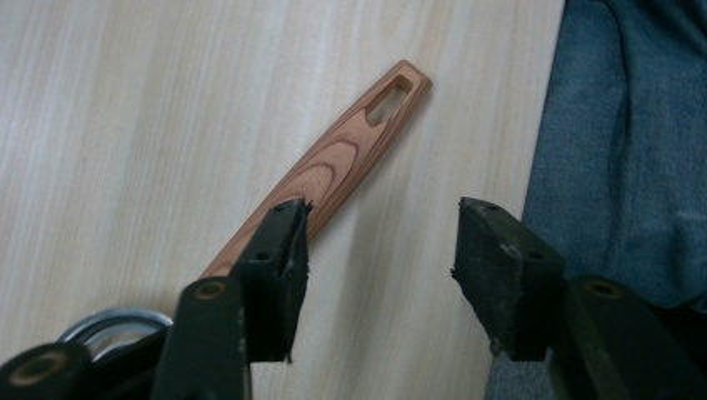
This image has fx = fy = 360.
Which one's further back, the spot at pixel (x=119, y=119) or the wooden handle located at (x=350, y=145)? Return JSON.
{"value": "spot at pixel (x=119, y=119)"}
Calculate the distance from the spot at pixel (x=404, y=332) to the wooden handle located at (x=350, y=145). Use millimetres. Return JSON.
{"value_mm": 77}
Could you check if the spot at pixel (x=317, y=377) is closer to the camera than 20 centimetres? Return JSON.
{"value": true}
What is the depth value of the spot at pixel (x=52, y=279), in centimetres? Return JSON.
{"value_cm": 15.9}
